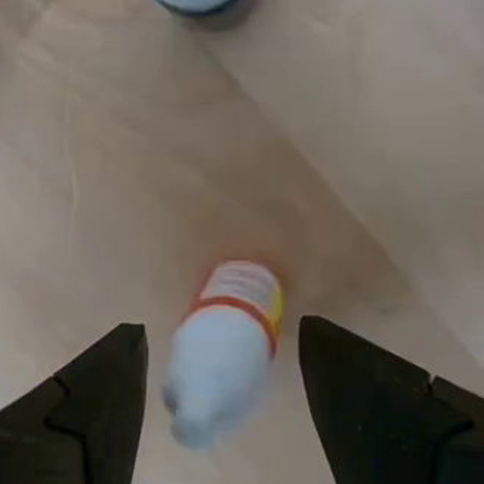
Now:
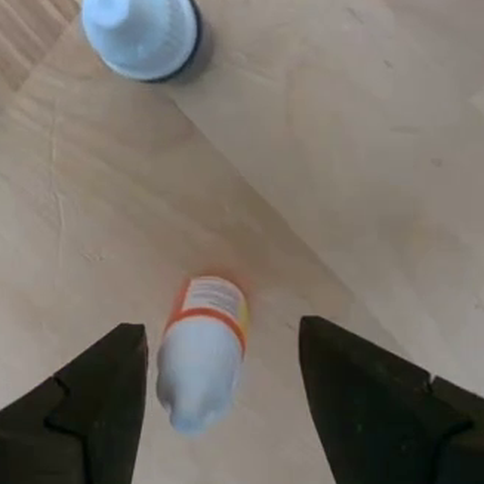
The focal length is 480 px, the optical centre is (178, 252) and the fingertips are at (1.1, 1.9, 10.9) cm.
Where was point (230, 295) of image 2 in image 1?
[261, 283]
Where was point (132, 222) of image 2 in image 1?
[155, 196]
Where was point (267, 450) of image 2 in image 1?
[296, 458]
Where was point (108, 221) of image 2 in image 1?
[129, 194]
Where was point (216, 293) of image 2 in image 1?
[245, 280]
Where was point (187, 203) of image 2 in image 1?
[222, 174]
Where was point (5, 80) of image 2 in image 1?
[11, 23]
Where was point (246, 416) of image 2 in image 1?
[274, 421]
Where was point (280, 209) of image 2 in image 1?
[331, 182]
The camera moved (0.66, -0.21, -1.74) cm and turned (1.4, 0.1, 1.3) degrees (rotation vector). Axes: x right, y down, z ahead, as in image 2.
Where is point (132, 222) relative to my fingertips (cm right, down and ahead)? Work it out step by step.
In image 1: (155, 196)
Lens distortion: small
Without the rotation = (155, 196) rotated by (-1.4, -0.1, -1.3) degrees = (153, 208)
Shift in x = 153 − 132 = 21 px
Pixels from centre = 153 − 178 = -25 px
Depth = (focal length × move right − pixels from centre × move ahead) ÷ shift = (480 × 0.66 − (-25) × (-1.74)) ÷ 21 = (316.8 − 43.5) ÷ 21 = 273.3 ÷ 21 = 13.0 cm
Right of the camera = (x − centre x) × depth ÷ focal length = (132 − 178) × 13.0 ÷ 480 = -1.2 cm
Down from the camera = (y − centre y) × depth ÷ focal length = (222 − 252) × 13.0 ÷ 480 = -0.8 cm
Offset = (right, down, depth) − fingertips = (-1.2, -0.8, 13.0) − (1.1, 1.9, 10.9) = (-2.3, -2.7, 2.1) cm
Would closing now pinch that exact spot? no
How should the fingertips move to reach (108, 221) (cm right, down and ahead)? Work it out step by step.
In image 1: (129, 194)
Lens distortion: small
Without the rotation = (129, 194) rotated by (-1.4, -0.1, -1.3) degrees = (127, 207)
Shift in x = 127 − 108 = 19 px
Pixels from centre = 127 − 178 = -51 px
Depth = (focal length × move right − pixels from centre × move ahead) ÷ shift = (480 × 0.66 − (-51) × (-1.74)) ÷ 19 = (316.8 − 88.74) ÷ 19 = 228.06 ÷ 19 = 12.0 cm
Right of the camera = (x − centre x) × depth ÷ focal length = (108 − 178) × 12.0 ÷ 480 = -1.8 cm
Down from the camera = (y − centre y) × depth ÷ focal length = (221 − 252) × 12.0 ÷ 480 = -0.8 cm
Offset = (right, down, depth) − fingertips = (-1.8, -0.8, 12.0) − (1.1, 1.9, 10.9) = (-2.9, -2.7, 1.1) cm
Would closing now pinch that exact spot? no
